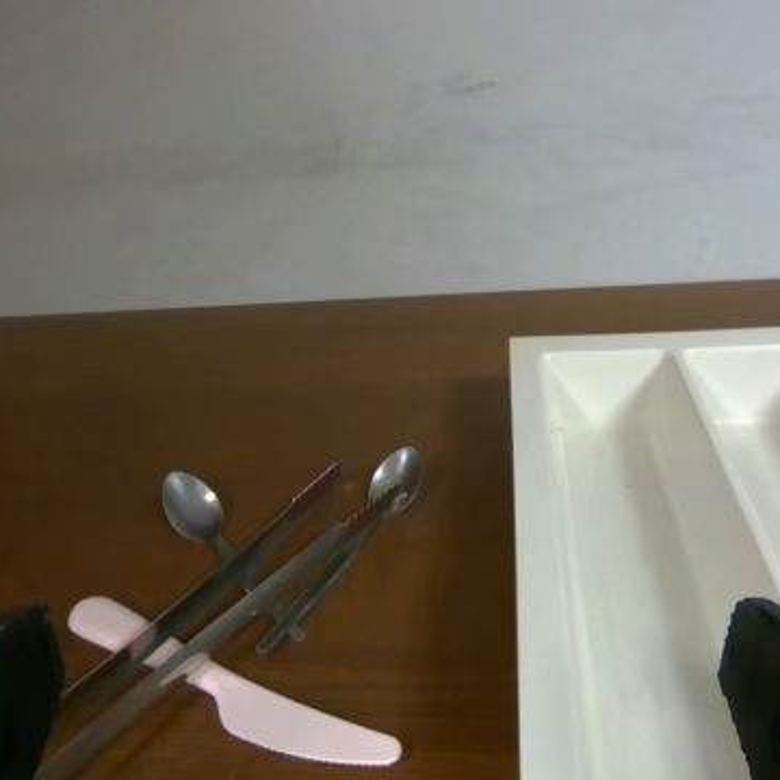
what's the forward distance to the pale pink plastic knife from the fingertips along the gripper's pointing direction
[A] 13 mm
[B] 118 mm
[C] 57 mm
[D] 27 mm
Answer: B
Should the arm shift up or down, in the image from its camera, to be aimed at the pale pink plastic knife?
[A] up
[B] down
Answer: B
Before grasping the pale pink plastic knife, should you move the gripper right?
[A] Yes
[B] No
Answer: B
